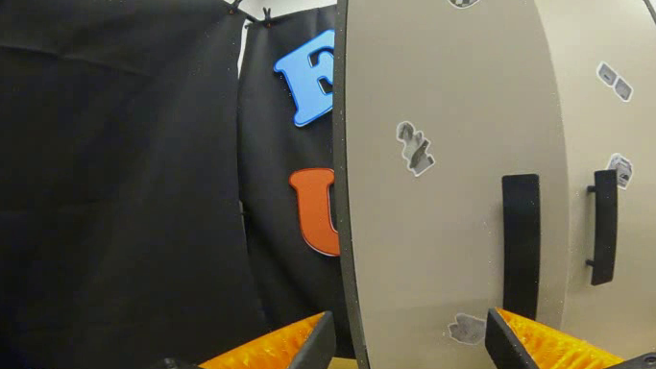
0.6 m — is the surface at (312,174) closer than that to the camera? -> Nope.
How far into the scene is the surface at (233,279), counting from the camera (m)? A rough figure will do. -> ~0.97 m.
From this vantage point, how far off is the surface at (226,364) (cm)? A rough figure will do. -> ~9 cm.
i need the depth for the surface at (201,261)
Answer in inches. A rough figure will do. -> ~34 in.
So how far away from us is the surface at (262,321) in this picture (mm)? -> ~1050 mm.
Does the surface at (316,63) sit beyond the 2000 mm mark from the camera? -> Nope.
